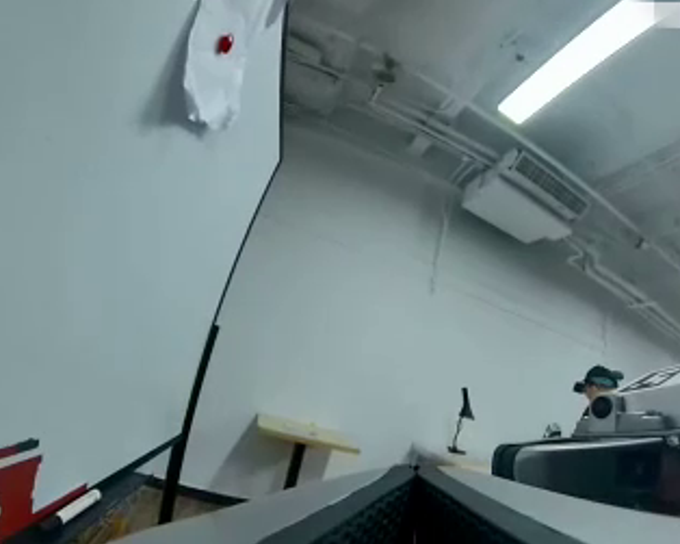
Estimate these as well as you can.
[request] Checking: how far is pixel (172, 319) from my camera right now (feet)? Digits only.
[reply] 2.1
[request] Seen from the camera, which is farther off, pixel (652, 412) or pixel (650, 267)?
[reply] pixel (650, 267)
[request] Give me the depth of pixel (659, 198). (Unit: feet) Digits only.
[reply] 8.0
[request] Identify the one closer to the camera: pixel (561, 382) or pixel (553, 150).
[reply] pixel (553, 150)
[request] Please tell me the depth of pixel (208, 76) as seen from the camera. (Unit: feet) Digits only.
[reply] 1.5
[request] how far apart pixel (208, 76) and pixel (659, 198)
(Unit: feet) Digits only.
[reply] 13.5
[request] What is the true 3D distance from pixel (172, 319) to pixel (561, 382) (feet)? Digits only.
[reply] 11.9
